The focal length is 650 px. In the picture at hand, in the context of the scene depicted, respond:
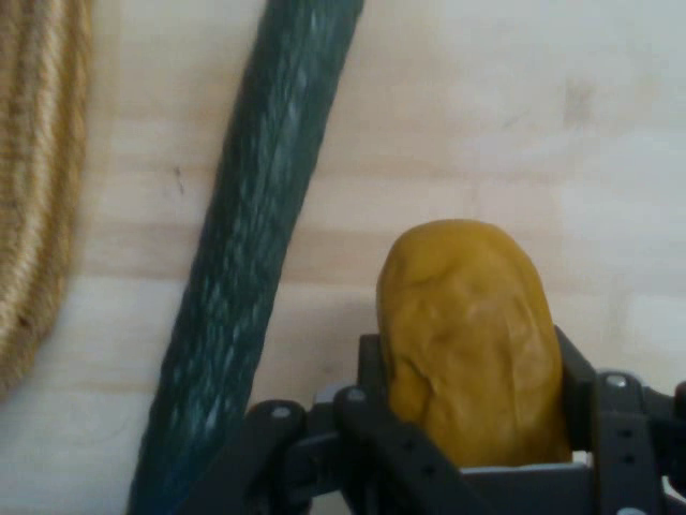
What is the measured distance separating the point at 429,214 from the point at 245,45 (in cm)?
10.8

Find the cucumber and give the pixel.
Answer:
(252, 258)

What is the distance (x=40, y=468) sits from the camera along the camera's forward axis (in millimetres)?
258

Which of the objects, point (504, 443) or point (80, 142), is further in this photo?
point (80, 142)

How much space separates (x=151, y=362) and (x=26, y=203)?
0.077 metres

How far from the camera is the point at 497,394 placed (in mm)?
149

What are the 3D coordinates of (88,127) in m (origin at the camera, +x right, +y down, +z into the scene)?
(-0.108, -0.055, 0.277)

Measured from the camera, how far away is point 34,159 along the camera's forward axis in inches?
9.52

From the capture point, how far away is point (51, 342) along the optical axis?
0.264 m

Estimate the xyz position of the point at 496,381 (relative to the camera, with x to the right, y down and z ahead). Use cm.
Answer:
(3.5, 2.9, 15.0)

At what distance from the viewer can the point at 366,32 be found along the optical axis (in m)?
0.282

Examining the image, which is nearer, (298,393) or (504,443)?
(504,443)

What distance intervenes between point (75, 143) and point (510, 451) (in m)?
0.204

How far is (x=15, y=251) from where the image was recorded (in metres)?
0.237

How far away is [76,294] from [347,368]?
11.5 centimetres

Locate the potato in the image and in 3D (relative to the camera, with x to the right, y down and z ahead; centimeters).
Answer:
[473,339], at (3.0, 1.9, 15.2)

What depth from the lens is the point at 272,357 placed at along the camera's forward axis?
26.2 cm

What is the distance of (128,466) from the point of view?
25.8 centimetres
